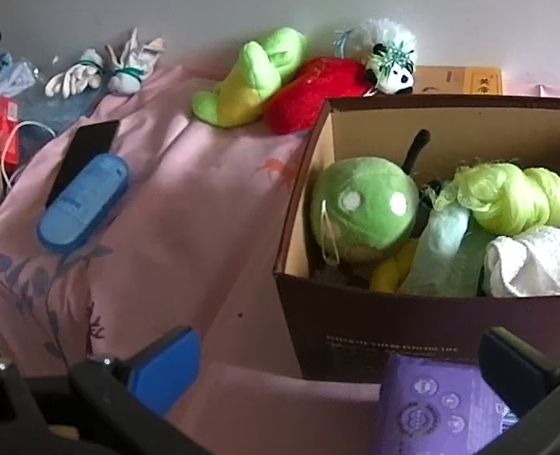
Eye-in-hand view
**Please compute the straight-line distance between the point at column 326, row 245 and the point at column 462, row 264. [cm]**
9.4 centimetres

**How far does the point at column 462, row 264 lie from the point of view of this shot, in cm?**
29.6 centimetres

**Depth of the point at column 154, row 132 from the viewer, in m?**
0.654 metres

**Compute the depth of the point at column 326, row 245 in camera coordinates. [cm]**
33.1 centimetres

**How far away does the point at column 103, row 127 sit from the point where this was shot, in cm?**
66.8 centimetres

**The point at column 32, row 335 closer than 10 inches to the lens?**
no

